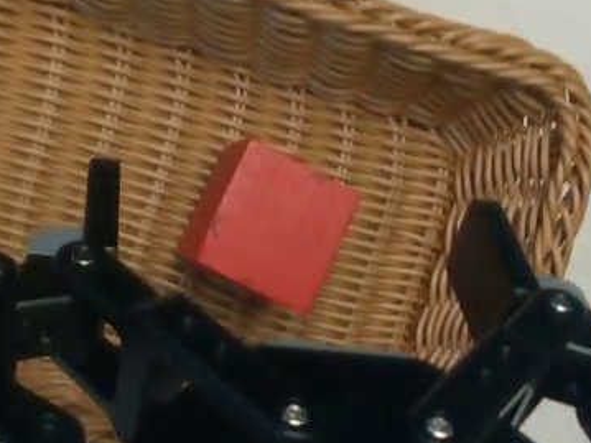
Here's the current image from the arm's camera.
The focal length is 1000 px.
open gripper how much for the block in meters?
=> It's about 0.058 m across.
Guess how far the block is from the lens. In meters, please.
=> The depth is 0.382 m.
